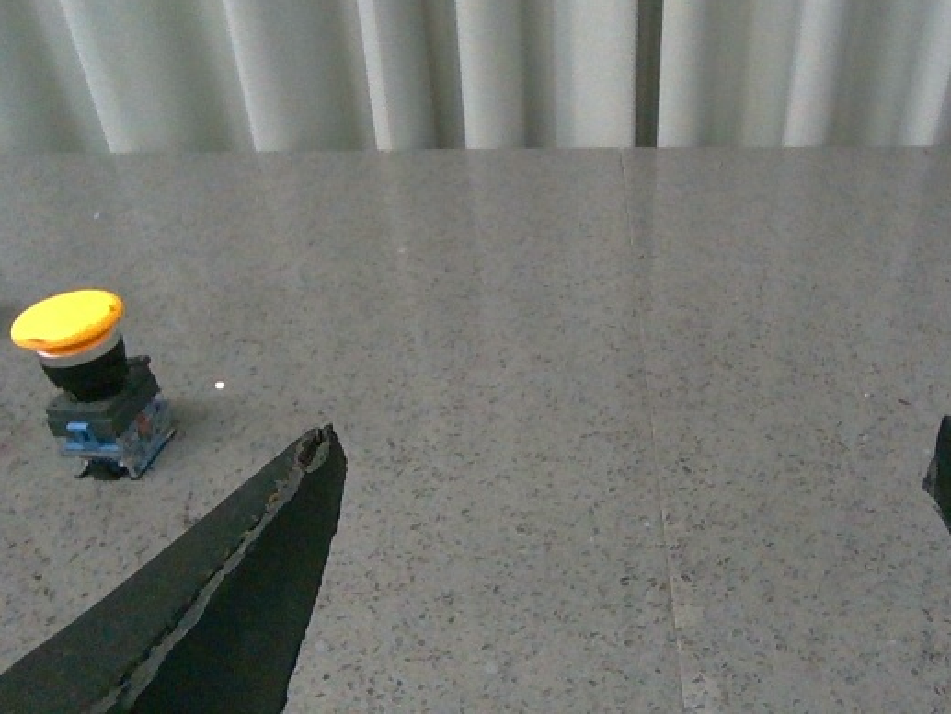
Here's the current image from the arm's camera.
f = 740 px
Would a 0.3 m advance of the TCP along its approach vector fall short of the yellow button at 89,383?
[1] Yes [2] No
[2]
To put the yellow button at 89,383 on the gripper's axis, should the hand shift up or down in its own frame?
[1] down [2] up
[1]
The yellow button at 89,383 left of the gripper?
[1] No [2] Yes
[2]
